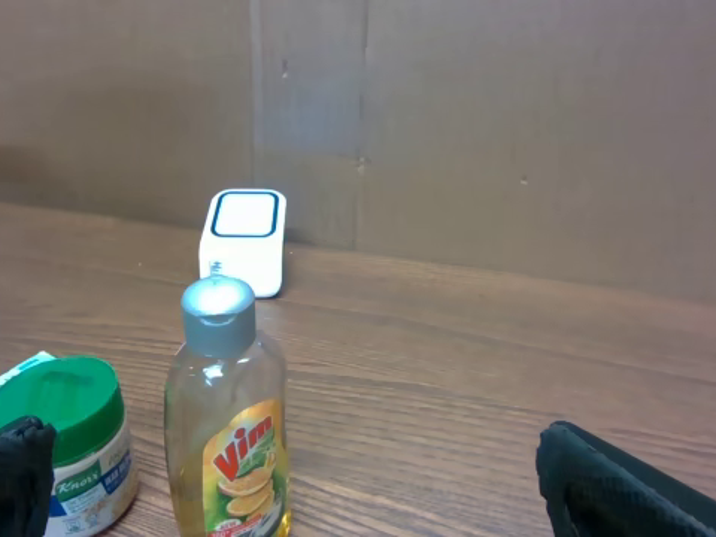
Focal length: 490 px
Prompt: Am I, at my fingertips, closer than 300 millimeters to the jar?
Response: Yep

